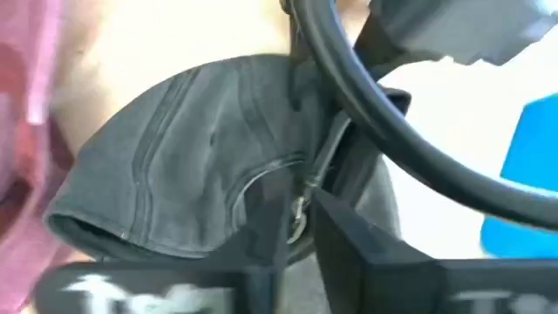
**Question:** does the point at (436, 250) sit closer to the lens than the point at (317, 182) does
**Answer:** no

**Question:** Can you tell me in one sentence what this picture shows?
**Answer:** A dark grey fabric cap lies on a pale surface beneath a black gripper and a curved black cable or tube, with pinkish-red material on the left and something bright blue on the right.

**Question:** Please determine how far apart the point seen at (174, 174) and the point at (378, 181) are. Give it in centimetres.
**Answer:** about 15.3 centimetres

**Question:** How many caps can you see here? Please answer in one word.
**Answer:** One

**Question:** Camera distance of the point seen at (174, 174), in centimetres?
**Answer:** about 18.8 centimetres

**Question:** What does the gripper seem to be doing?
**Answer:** Apparently reaching for or handling a grey cap

